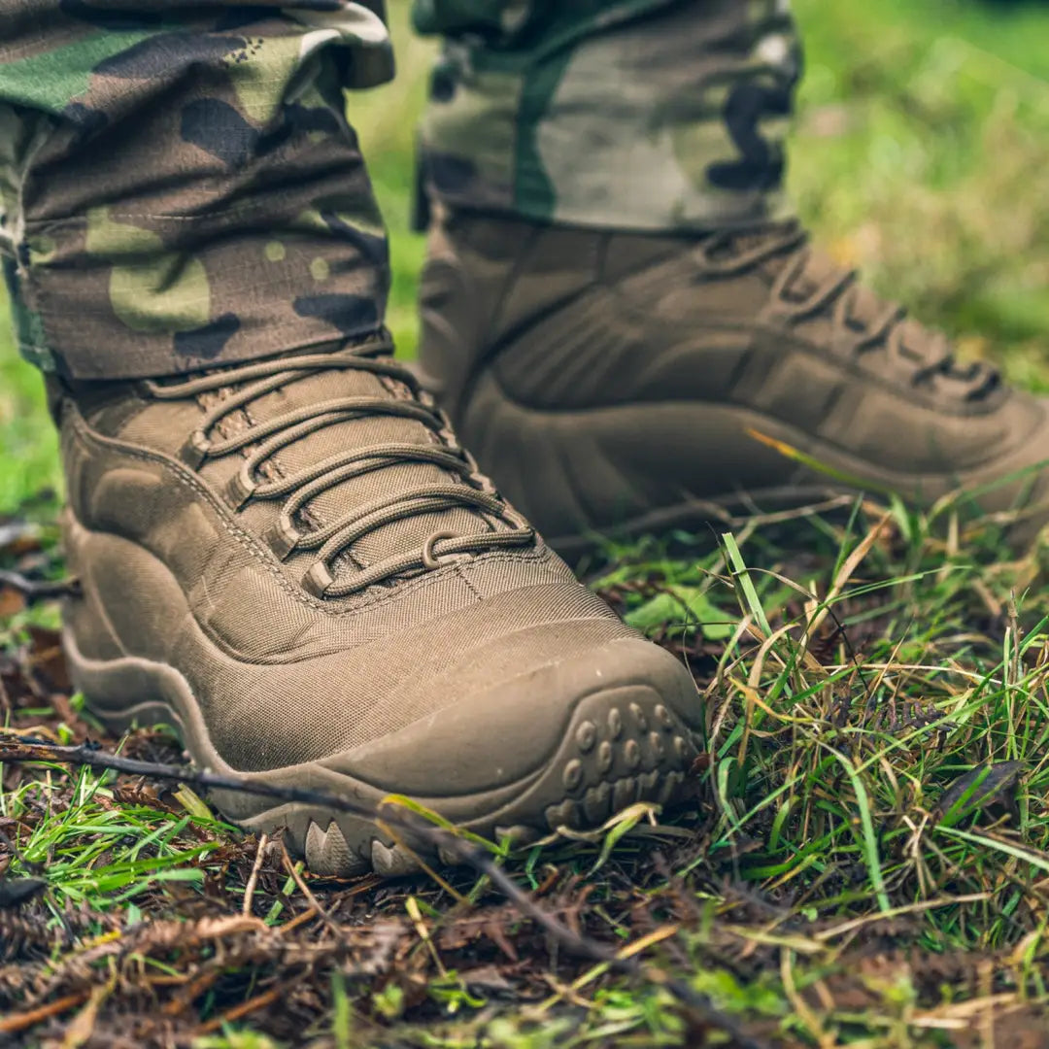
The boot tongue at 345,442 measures 78 millimetres across.
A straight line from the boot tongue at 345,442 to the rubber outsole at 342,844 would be 165 millimetres long.
